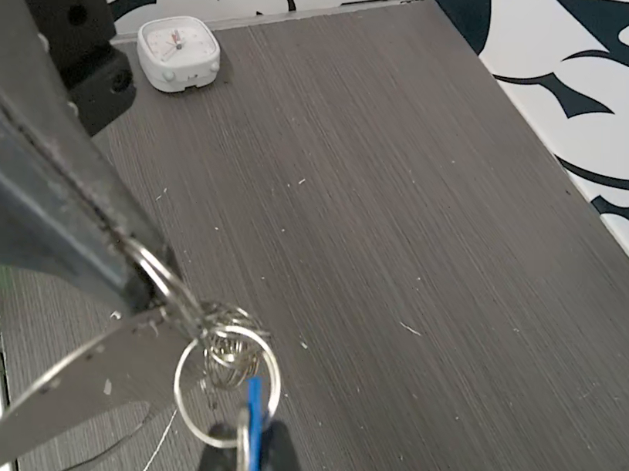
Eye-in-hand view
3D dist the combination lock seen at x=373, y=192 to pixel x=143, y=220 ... not in the image
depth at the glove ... glove not visible
the white square clock distance to camera ... 57.8cm
front-most of the blue tag, pixel x=549, y=291 ... the blue tag
